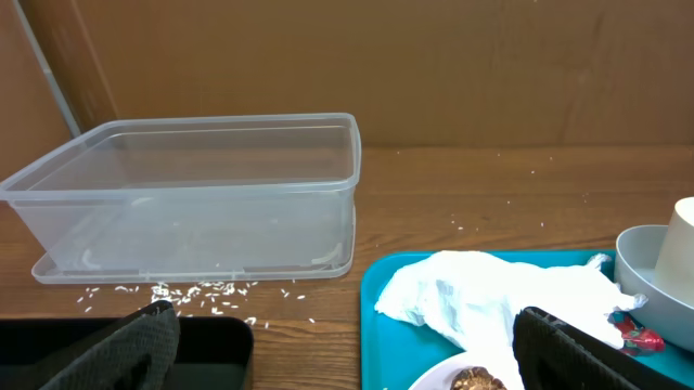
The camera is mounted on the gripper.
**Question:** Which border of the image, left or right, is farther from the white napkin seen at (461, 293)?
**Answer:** left

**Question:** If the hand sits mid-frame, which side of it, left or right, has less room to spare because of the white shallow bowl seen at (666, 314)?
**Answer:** right

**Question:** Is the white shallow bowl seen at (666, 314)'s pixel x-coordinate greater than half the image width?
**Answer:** yes

